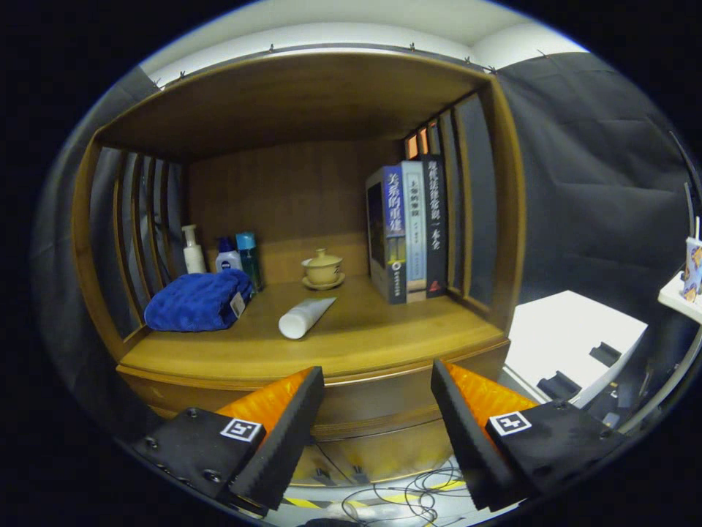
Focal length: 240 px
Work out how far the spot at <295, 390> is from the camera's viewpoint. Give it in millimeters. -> I'd say 112 millimeters.
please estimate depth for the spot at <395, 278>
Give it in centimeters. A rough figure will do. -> Depth: 53 centimeters.
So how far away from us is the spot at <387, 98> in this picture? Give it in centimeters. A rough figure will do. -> Roughly 38 centimeters.
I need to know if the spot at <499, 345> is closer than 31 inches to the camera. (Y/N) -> Y
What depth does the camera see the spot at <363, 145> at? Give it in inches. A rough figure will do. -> It's roughly 27 inches from the lens.
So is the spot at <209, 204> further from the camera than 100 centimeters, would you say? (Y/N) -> N
